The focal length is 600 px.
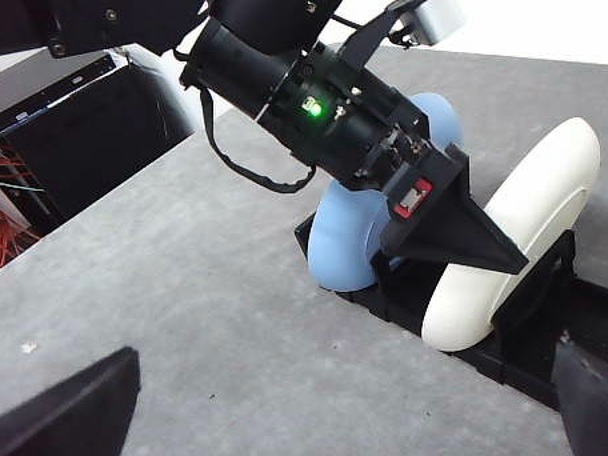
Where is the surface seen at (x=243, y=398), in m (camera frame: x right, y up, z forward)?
(-0.054, -0.154, 0.553)

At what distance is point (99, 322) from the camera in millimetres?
719

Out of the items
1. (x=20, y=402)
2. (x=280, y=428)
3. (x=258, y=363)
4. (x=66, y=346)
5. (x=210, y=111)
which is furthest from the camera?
(x=66, y=346)

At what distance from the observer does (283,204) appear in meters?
0.773

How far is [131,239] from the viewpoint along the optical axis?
0.837 meters

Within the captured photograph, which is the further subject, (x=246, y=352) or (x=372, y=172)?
(x=246, y=352)

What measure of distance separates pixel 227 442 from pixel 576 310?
314mm

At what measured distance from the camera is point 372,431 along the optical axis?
480mm

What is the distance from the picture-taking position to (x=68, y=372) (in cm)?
67.1

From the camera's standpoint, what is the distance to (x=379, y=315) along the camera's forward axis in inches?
22.19

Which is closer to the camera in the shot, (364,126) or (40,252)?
(364,126)

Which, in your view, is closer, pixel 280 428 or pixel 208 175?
pixel 280 428

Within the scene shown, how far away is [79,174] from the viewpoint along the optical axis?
1767 mm

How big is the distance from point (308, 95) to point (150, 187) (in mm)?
652

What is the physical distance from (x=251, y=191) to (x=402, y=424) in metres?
0.432

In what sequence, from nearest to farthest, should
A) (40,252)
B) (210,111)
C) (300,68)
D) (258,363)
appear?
(300,68)
(210,111)
(258,363)
(40,252)

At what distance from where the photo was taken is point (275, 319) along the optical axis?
0.617 metres

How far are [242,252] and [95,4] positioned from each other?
44.6cm

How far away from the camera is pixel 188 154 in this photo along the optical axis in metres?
0.974

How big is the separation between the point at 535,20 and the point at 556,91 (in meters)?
0.113

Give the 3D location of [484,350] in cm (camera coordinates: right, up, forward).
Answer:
(14.3, -9.7, 47.0)

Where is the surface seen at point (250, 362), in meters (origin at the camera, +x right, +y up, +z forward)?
(-0.051, -0.128, 0.584)

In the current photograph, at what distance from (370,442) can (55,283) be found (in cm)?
51.8
